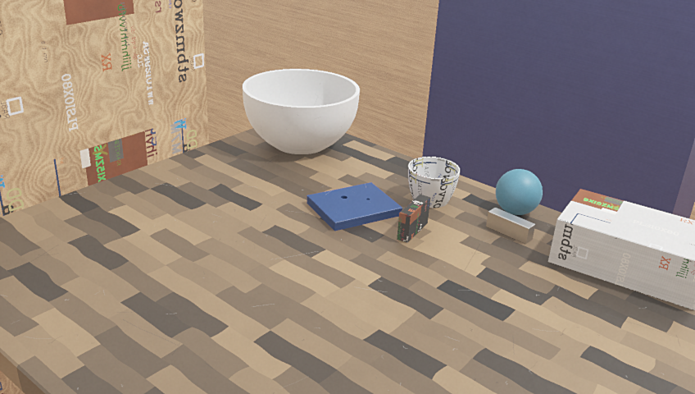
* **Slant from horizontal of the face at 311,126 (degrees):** 80
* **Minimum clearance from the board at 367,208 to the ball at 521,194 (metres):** 0.12
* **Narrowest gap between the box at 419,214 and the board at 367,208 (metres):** 0.02
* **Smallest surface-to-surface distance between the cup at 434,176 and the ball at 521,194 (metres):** 0.05
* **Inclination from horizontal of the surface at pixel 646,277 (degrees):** 90
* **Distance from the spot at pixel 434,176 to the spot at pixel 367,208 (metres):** 0.12
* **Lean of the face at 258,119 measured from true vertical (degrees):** 11
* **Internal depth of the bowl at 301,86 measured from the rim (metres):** 0.08
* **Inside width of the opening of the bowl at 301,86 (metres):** 0.16
